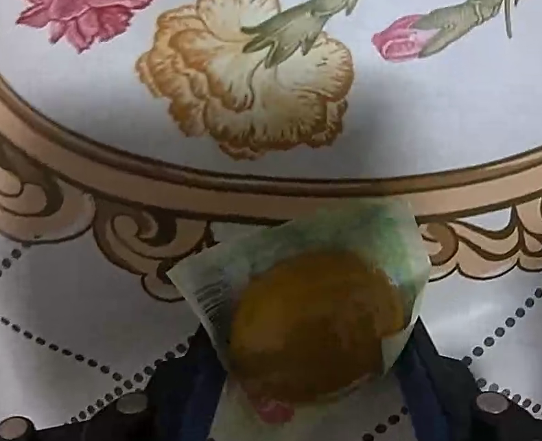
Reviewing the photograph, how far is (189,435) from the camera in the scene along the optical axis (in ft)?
0.238

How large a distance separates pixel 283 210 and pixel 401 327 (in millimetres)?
41

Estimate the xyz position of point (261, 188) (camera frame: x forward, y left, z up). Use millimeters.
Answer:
(106, 3, 8)

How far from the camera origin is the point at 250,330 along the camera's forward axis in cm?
8.8

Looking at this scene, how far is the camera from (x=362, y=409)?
10.7 centimetres

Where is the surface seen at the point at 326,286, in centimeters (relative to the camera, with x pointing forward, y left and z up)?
(8.8, -1.2, -1.4)

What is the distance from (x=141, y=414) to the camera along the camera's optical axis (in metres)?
0.071

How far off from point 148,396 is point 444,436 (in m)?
0.056

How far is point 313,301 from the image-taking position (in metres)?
0.087

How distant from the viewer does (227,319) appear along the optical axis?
93mm

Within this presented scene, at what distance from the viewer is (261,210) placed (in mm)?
107

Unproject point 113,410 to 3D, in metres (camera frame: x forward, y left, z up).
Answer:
(0.071, 0.031, -0.036)

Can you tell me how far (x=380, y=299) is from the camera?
0.087m

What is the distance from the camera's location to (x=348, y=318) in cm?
8.5
